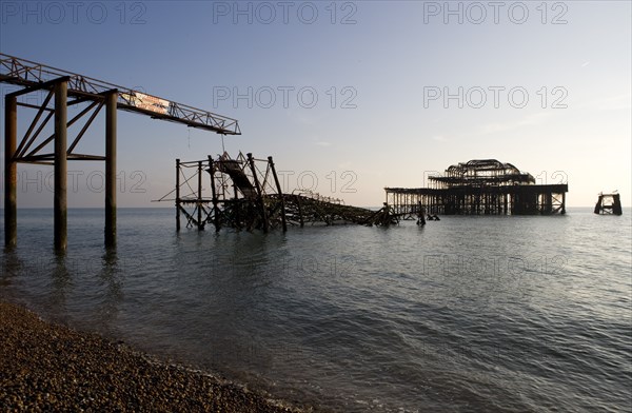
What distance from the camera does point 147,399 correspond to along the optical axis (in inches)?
185

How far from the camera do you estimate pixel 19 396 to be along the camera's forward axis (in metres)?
4.38

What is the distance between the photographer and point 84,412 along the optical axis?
4.21 m

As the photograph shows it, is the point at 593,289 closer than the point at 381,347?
No

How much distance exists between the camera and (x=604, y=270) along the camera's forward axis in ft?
65.3

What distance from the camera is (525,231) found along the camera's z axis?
43875 mm

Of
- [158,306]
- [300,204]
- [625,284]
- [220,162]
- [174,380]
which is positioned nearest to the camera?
[174,380]

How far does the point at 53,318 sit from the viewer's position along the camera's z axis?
8875mm

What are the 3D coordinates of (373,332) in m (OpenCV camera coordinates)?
(1.47, 3.22, 8.73)

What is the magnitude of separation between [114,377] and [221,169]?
97.6 feet

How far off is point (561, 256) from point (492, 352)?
2113 cm

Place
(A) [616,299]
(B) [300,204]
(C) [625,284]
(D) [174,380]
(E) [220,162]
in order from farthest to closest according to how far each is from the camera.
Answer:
(B) [300,204] > (E) [220,162] > (C) [625,284] > (A) [616,299] > (D) [174,380]

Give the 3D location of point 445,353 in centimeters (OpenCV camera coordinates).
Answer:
(286, 326, 758)

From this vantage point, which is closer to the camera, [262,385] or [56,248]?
[262,385]

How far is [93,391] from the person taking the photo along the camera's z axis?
475 centimetres

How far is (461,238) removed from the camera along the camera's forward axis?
115ft

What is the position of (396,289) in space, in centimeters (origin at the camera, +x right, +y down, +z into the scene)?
(320, 328, 1356)

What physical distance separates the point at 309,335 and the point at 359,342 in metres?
1.25

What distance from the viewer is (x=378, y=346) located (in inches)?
310

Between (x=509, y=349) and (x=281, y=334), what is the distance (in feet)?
17.7

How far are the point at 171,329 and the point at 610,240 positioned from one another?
152 feet

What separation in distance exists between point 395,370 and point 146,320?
6.42 m

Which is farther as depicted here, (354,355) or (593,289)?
(593,289)
